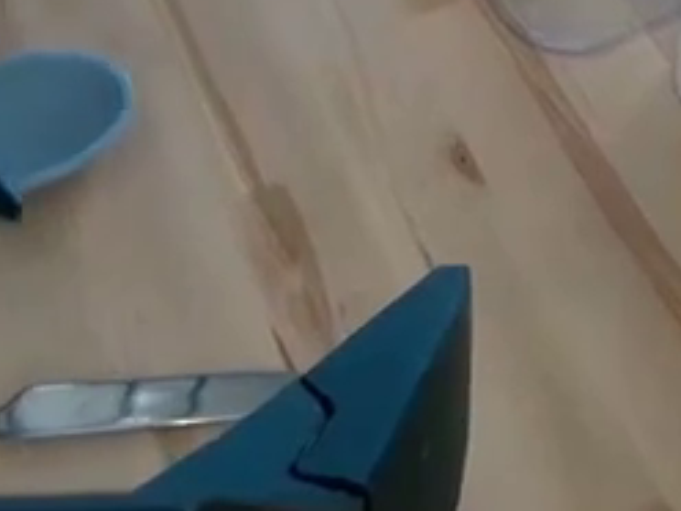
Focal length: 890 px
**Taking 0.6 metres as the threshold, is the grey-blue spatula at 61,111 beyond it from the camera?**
No

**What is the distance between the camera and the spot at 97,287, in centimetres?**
It's about 32.0 centimetres away.

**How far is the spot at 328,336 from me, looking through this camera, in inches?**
Depth: 11.9 inches.

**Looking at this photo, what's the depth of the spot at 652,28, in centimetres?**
About 33.6 centimetres.

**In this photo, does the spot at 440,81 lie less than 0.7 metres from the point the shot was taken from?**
Yes

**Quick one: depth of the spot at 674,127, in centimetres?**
Roughly 31.8 centimetres.

